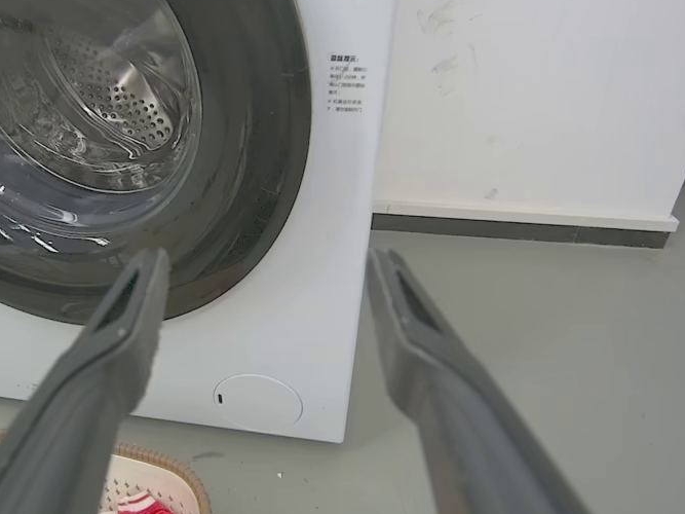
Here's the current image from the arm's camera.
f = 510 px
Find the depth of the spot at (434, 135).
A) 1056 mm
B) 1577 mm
A)

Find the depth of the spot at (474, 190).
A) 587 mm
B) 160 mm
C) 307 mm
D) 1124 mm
D)

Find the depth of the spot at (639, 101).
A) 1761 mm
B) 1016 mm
B)

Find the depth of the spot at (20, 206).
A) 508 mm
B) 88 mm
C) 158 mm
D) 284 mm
A)

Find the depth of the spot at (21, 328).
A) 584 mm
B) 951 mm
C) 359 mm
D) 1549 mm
A)

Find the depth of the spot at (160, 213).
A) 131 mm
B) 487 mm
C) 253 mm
B)

